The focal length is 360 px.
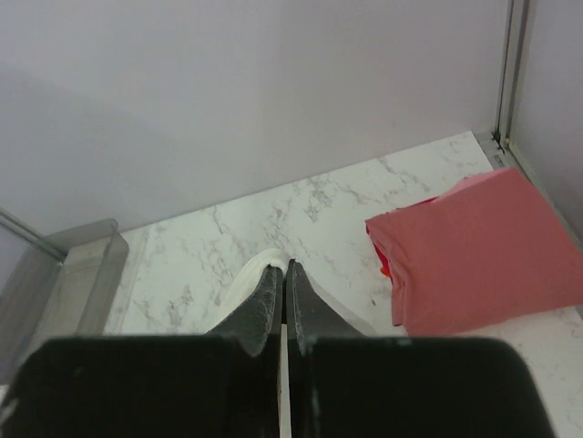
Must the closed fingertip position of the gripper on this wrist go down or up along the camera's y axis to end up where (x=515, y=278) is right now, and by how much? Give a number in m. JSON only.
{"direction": "down", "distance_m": 0.057}

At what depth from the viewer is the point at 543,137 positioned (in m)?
0.62

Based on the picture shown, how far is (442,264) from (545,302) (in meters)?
0.13

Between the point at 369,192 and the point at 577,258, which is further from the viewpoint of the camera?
the point at 369,192

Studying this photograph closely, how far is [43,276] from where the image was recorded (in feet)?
3.17

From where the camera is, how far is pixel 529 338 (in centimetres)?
50.1

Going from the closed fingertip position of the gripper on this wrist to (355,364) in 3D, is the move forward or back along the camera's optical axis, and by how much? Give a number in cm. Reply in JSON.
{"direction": "back", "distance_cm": 11.7}

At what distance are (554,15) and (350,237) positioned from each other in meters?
0.47

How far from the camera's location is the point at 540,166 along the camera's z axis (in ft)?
2.16

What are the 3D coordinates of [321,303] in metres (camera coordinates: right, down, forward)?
(0.009, 0.023, 0.098)

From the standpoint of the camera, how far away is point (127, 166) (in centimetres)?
80.3

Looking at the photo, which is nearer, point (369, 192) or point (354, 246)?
point (354, 246)

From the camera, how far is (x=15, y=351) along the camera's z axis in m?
0.84

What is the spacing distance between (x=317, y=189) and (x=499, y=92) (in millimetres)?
411

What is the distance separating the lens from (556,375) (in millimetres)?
467

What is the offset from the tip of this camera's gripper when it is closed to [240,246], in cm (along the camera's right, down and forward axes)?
(-10.7, 4.0, 65.0)

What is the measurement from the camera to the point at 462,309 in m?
0.47

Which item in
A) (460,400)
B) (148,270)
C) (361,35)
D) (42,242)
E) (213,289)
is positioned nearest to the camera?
(460,400)

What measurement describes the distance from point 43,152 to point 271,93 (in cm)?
51.5

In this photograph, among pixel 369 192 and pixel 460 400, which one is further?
pixel 369 192

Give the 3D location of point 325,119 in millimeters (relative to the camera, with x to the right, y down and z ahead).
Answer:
(73, -205, 727)

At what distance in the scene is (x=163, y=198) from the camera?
0.89 meters

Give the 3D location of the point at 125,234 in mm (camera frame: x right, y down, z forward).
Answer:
(-452, 42, 974)

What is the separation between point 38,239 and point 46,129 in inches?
15.90

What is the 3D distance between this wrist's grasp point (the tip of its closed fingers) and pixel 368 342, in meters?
0.12

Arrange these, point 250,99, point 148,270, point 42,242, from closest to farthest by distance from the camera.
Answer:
1. point 250,99
2. point 148,270
3. point 42,242

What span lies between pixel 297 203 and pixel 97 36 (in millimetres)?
487
